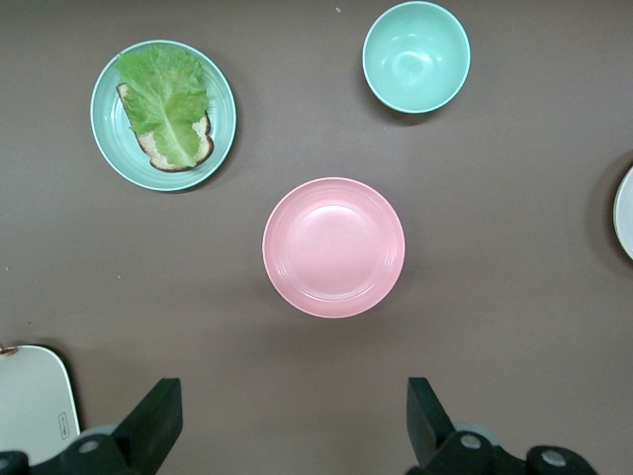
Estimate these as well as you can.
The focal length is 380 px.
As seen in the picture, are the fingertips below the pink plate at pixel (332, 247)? Yes.
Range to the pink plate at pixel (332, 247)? 0.554 meters.
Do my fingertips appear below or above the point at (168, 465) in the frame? Above.
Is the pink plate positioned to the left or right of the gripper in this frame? Right.
